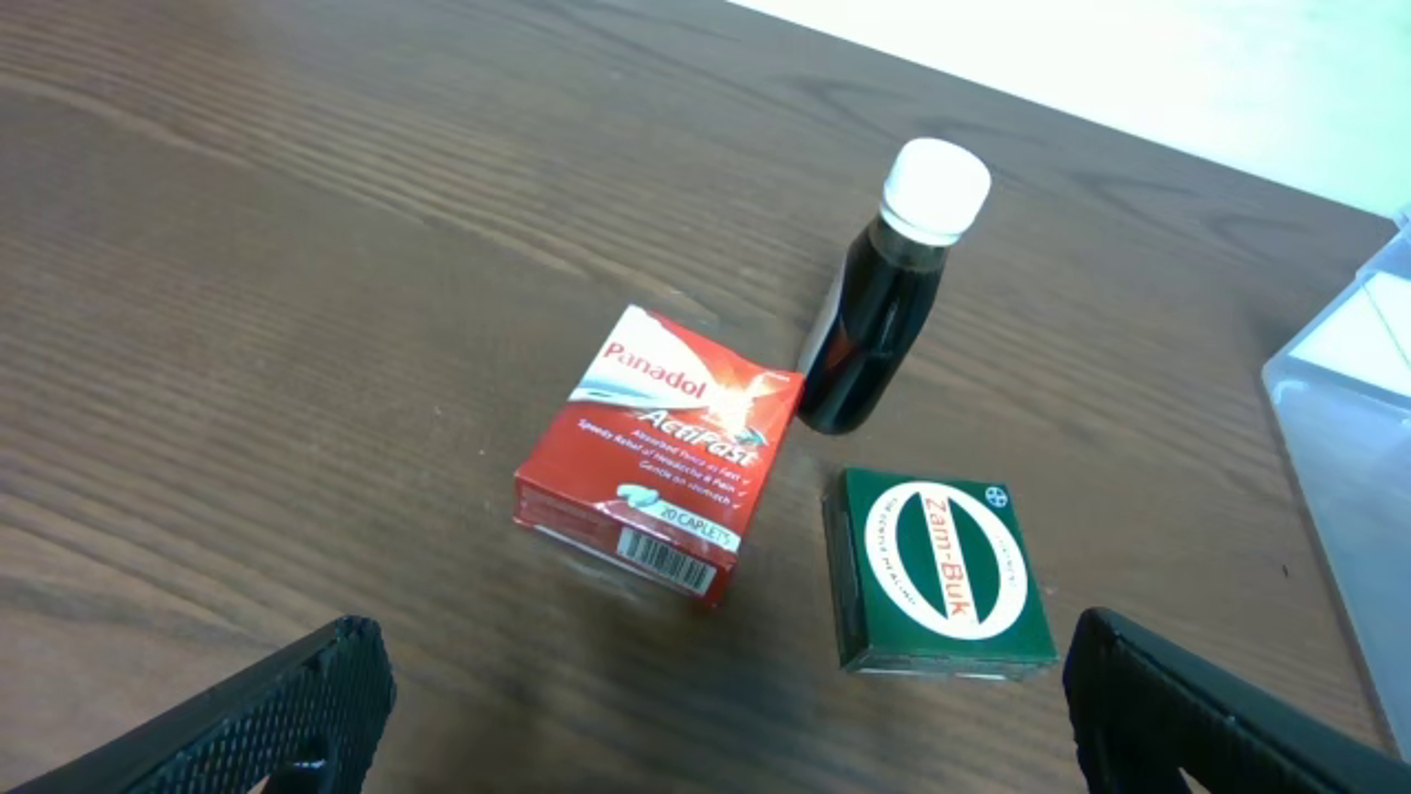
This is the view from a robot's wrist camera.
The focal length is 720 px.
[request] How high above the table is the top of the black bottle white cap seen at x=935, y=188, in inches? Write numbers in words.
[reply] four inches
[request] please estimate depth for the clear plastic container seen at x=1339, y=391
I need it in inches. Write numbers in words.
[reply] fourteen inches
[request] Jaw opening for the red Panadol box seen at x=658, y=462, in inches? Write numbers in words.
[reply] three inches
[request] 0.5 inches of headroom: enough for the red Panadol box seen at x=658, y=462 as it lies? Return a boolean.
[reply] false
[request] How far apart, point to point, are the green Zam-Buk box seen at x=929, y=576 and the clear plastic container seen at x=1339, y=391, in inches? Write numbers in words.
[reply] twelve inches
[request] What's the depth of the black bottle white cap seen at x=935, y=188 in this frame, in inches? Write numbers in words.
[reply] nine inches
